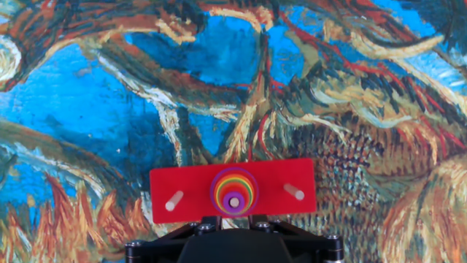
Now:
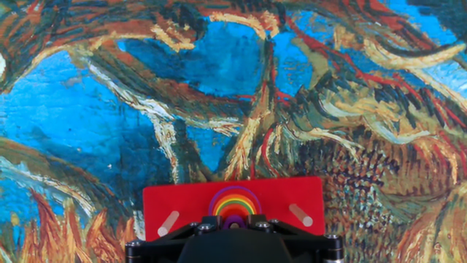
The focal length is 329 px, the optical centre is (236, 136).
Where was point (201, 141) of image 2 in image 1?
[202, 127]
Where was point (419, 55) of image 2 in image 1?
[402, 46]
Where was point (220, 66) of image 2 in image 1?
[219, 58]
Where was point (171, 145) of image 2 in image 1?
[175, 130]
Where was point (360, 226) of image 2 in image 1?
[349, 204]
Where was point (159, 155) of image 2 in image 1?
[164, 140]
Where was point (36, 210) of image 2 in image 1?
[51, 192]
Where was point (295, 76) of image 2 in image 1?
[288, 66]
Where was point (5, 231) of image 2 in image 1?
[22, 212]
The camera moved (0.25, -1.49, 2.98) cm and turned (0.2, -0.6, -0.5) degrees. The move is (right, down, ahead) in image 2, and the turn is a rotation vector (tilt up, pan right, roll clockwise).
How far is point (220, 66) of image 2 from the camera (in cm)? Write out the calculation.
In image 1: (219, 58)
Lens distortion: small
Without the rotation = (219, 58) rotated by (-0.2, 0.6, 0.5) degrees = (223, 59)
Parallax in y = 59 - 66 = -7 px, too small to triangulate
Depth: about 33.9 cm
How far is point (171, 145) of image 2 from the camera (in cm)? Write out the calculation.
In image 1: (175, 130)
Lens distortion: small
Without the rotation = (175, 130) rotated by (-0.2, 0.6, 0.5) degrees = (179, 131)
Parallax in y = 131 - 145 = -14 px
Pixels from centre = 131 - 136 = -5 px
Depth = (focal length * move down - pixels from centre * move ahead) / parallax = (329 * (-1.49) - (-5) * 2.98) / (-14) = (-490.21 - (-14.9)) / (-14) = -475.31 / (-14) = 34.0 cm
